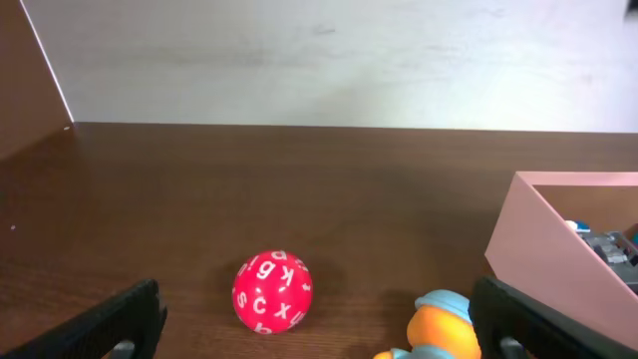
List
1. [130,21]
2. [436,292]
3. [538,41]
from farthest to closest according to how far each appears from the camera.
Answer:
[130,21], [538,41], [436,292]

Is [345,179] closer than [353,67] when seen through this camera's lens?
Yes

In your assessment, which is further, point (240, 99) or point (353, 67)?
point (240, 99)

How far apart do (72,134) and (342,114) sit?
1.680 ft

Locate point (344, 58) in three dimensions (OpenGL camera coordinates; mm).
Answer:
(42, 208, -552)

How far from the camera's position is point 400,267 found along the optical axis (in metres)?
0.319

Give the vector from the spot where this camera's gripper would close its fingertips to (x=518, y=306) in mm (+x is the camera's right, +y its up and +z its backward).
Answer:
(47, 5, 22)

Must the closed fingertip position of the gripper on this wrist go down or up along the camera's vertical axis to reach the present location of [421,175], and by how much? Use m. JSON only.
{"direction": "up", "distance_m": 0.041}

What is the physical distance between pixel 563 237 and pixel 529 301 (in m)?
0.192

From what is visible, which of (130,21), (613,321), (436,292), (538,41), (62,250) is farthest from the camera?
(130,21)

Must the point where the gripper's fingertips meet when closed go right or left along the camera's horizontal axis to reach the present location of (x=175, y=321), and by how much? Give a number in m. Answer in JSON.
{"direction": "left", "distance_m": 0.120}

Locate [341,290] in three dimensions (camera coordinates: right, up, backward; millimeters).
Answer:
(20, -101, -296)

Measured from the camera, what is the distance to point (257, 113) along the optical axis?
617 mm

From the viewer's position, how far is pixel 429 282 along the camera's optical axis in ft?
0.994

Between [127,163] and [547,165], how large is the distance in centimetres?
65.1

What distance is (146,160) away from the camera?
0.514 meters

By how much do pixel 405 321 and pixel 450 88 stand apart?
1.427 ft

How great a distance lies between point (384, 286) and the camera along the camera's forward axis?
299 millimetres

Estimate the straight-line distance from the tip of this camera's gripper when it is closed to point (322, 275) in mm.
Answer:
224

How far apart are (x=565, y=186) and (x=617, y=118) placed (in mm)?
446

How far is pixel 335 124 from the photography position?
617 millimetres

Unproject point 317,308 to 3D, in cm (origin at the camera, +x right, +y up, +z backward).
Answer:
(-0.2, -11.1, -28.0)

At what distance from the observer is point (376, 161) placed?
502 mm

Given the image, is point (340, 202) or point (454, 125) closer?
point (340, 202)

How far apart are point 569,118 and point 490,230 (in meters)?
0.373

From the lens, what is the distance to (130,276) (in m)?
0.311

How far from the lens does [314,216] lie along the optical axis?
38.8 cm
